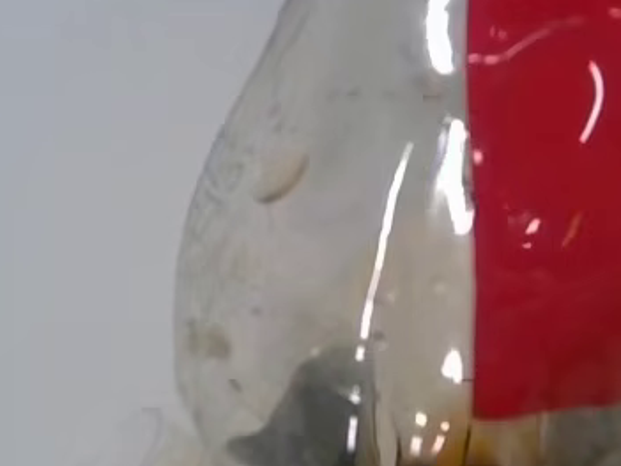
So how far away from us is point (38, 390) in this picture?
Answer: 0.535 meters.
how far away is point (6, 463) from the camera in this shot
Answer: 0.524 meters.
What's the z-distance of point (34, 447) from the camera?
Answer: 0.532 meters.
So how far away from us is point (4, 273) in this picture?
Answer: 0.530 meters.
